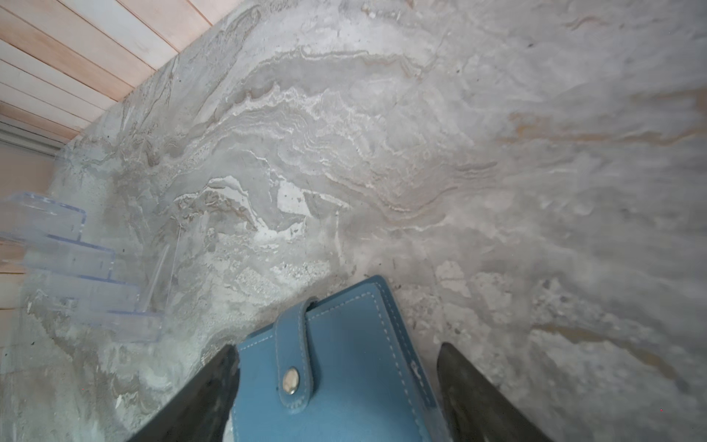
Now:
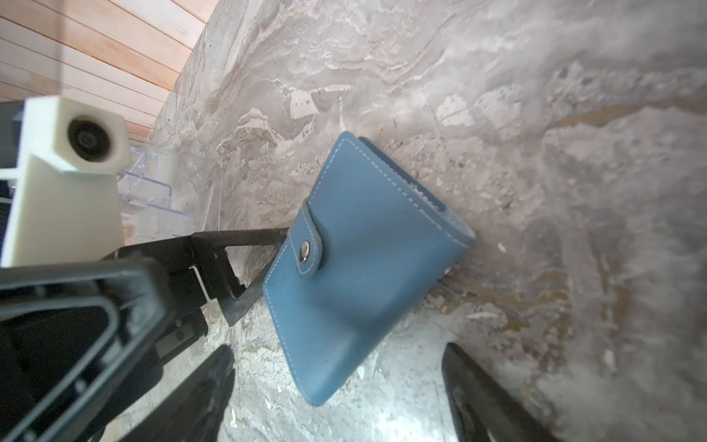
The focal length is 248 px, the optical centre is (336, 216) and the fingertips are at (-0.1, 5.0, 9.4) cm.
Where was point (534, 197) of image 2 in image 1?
[521, 386]
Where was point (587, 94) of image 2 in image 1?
[564, 311]
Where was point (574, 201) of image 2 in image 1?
[553, 402]
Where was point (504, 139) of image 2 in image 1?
[496, 322]
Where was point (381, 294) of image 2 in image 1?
out of view
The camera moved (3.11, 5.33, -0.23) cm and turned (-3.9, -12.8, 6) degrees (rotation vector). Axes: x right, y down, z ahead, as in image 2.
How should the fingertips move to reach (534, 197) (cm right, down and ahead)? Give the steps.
In image 1: (521, 386)
Lens distortion: small
Corrected for the turn = (521, 386) rotated by (3.9, 12.8, -6) degrees = (635, 372)
Disparity in y = 372 - 197 = 175 px
Pixels from centre = 372 - 216 = 156 px
Depth = (focal length · move down - pixels from centre · move ahead) / disparity = (248 · 5.33 - 156 · (-0.23)) / 175 = (1321.84 - (-35.88)) / 175 = 1357.72 / 175 = 7.8 cm
Right of the camera = (x - centre x) · depth / focal length = (534 - 336) · 7.8 / 248 = 6.2 cm
Down from the camera = (y - centre y) · depth / focal length = (197 - 216) · 7.8 / 248 = -0.6 cm
Offset = (right, down, depth) - fingertips = (6.2, -0.6, 7.8) - (-0.1, 5.0, 9.4) = (6.3, -5.6, -1.6) cm
Between the fingers? no
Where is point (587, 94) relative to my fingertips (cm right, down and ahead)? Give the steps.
In image 1: (564, 311)
Lens distortion: small
Corrected for the turn = (564, 311) rotated by (3.9, 12.8, -6) degrees = (698, 283)
Disparity in y = 283 - 94 = 189 px
Pixels from centre = 283 - 216 = 67 px
Depth = (focal length · move down - pixels from centre · move ahead) / disparity = (248 · 5.33 - 67 · (-0.23)) / 189 = (1321.84 - (-15.41)) / 189 = 1337.25 / 189 = 7.1 cm
Right of the camera ≈ 7.2 cm
Down from the camera ≈ -3.3 cm
Offset = (right, down, depth) - fingertips = (7.2, -3.3, 7.1) - (-0.1, 5.0, 9.4) = (7.3, -8.3, -2.3) cm
Between the fingers? no
